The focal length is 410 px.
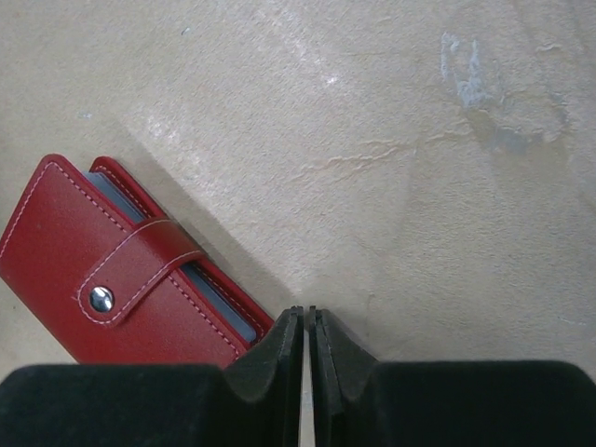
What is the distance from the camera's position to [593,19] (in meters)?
0.11

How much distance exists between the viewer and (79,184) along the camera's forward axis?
0.15 metres

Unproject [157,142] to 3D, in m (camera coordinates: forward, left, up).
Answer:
(0.166, 0.057, 0.033)

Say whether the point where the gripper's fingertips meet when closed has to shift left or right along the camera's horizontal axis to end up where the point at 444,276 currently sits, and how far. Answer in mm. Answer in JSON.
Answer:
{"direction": "right", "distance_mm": 48}

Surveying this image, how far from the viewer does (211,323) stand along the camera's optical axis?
0.14m

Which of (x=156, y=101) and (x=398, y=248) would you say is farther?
(x=156, y=101)

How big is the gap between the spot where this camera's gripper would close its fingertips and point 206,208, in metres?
0.06

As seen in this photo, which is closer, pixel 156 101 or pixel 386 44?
pixel 386 44

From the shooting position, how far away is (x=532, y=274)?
0.422 feet

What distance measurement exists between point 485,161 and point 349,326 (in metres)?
0.07

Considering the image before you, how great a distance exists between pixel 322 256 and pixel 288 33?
81mm

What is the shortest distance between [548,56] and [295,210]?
95 millimetres

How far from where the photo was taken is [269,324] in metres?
0.12

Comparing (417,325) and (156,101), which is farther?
(156,101)

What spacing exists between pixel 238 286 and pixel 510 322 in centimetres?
10.0

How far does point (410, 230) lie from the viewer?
5.48 inches

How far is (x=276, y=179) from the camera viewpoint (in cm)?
15.2

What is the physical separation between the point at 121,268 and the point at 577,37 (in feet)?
0.53

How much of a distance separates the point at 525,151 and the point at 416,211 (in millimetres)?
39

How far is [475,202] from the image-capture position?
0.430ft

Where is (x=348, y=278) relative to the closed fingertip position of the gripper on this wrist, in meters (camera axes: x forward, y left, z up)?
(0.003, -0.016, 0.017)

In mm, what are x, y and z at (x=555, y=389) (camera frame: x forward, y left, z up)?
(32, -21, -13)

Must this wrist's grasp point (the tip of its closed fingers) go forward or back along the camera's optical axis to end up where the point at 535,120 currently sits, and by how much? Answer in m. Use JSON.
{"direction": "back", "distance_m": 0.023}

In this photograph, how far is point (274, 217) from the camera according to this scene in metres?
0.15

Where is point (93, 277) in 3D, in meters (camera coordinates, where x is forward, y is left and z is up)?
(0.145, 0.072, -0.019)
